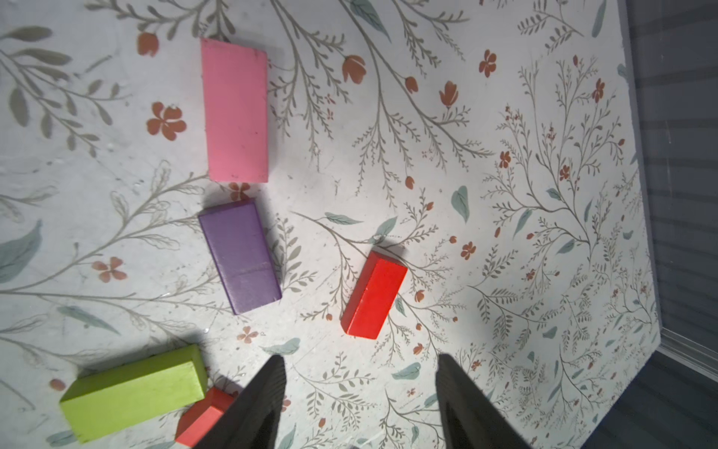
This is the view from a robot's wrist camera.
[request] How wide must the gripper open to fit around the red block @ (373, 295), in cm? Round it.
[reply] about 3cm
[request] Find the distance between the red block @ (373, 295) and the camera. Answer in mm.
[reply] about 185mm
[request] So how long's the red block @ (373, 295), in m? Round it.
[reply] about 0.06m
